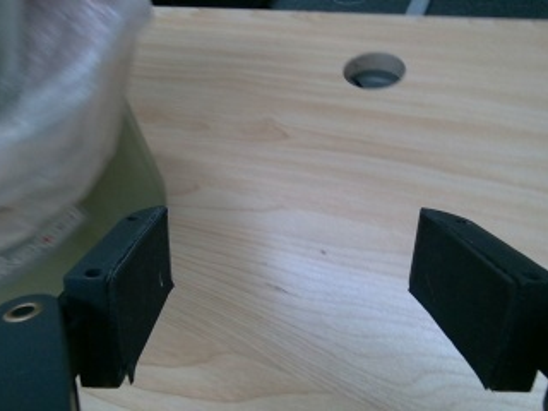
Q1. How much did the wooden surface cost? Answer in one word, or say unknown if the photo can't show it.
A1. Unknown

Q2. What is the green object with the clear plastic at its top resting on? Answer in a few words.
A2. The light wooden surface.

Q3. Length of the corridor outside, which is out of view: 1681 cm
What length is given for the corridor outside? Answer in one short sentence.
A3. The corridor's length is given as 1681 cm.

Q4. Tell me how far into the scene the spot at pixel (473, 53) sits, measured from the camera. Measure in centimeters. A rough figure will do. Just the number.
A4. 30

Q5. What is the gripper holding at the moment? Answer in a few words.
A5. Nothing, it's empty.

